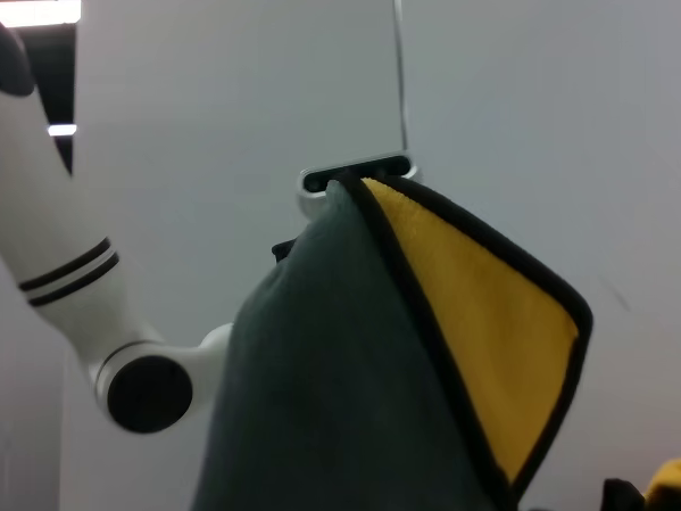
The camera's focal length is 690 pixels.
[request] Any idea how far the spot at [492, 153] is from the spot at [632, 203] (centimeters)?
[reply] roughly 16.9 centimeters
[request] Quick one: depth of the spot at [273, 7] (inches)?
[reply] roughly 33.8 inches
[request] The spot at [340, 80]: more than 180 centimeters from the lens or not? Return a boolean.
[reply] false
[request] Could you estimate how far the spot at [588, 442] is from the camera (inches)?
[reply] roughly 29.2 inches
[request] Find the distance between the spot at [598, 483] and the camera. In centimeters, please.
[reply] roughly 73.4 centimeters
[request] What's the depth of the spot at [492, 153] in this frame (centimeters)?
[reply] roughly 81.1 centimeters
